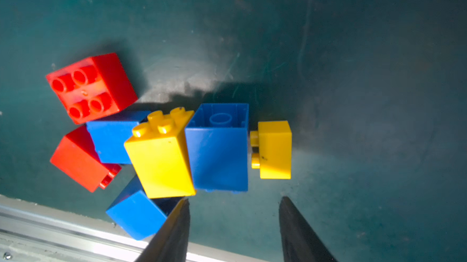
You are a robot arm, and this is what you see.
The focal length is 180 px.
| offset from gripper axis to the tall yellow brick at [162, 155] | left 37 millimetres and up 20 millimetres |
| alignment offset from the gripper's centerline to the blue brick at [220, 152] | left 4 millimetres and up 25 millimetres |
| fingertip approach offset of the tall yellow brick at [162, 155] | 17 millimetres |
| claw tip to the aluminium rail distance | 224 millimetres |
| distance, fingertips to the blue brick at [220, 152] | 29 millimetres |
